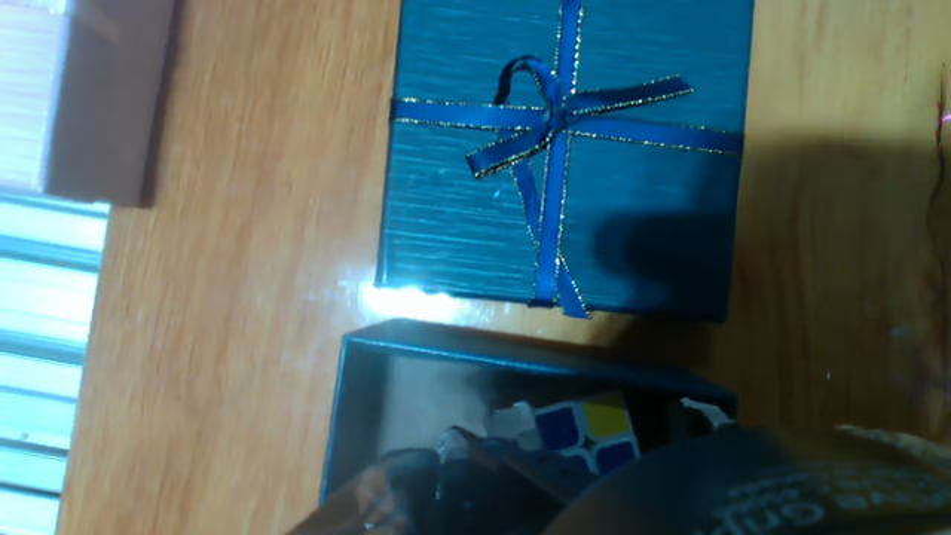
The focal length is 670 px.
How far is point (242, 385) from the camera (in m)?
0.32
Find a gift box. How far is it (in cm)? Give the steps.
Position in the image: (589, 223)
Endpoints: (391, 136), (739, 164)
Size in the image = √((739 - 391)² + (164 - 136)²) = 349 px
True size ≈ 14.8 cm
Depth = focal length · true size / size in the image = 670 · 14.8 / 349 = 28.4 cm
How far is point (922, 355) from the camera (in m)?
0.32
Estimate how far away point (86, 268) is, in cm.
32.4
